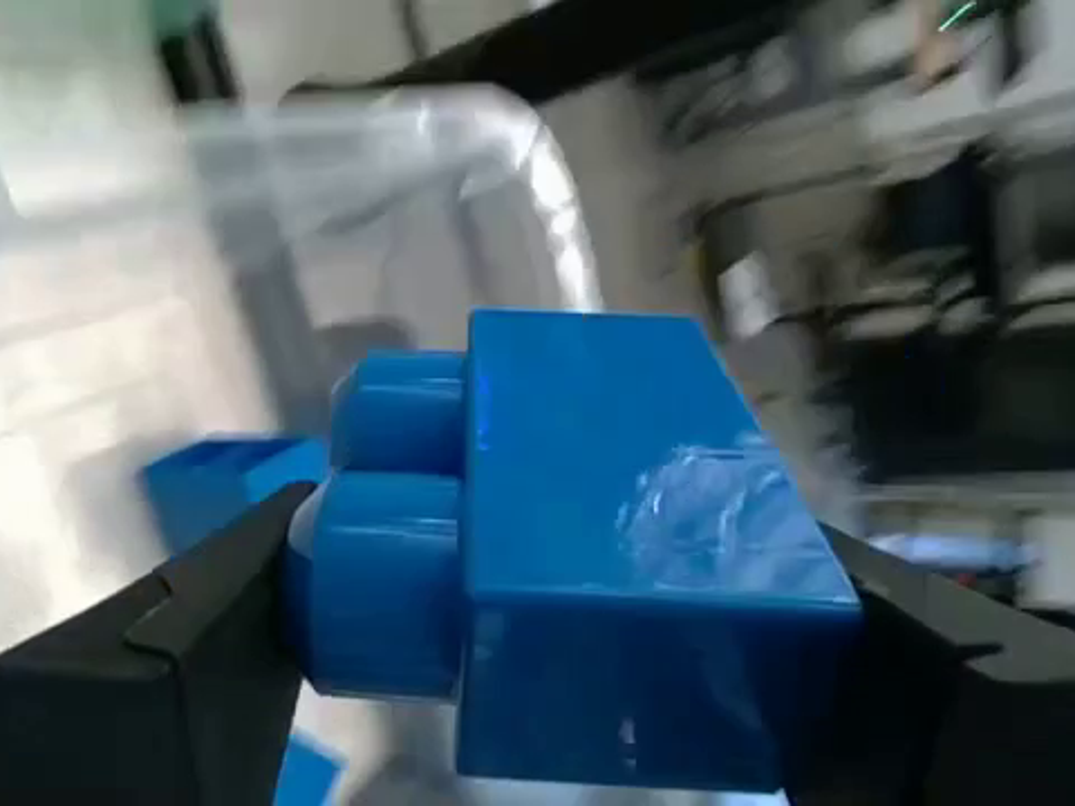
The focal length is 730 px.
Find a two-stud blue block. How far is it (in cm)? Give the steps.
Pixel: (561, 567)
Edges: (292, 538), (834, 558)
Size in pixels = sqrt((834 - 292)^2 + (558 - 538)^2) = 542 px
Physical size ≈ 5.8 cm
Distance from the camera = focal length * physical size / size in pixels = 730 * 5.8 / 542 = 7.8 cm
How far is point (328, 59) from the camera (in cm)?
144.6
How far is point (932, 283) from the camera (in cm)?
304.6
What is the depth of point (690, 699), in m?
0.07
